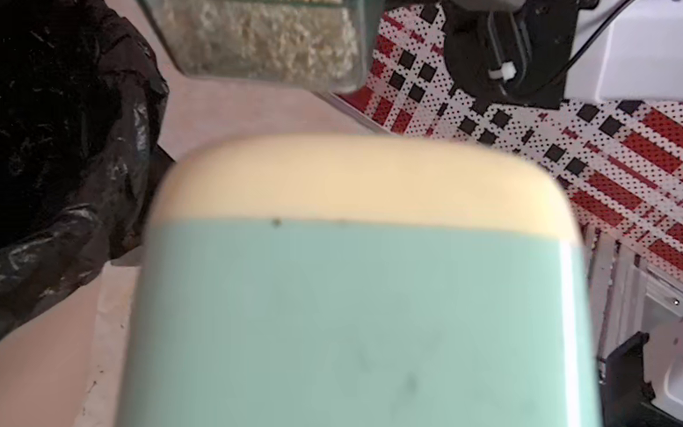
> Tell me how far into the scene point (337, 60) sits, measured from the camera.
0.137m
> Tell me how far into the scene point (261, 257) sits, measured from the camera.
0.065m
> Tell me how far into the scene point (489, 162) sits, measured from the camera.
0.071m
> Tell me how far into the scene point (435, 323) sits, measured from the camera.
0.063m
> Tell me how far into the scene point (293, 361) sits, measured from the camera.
0.061m
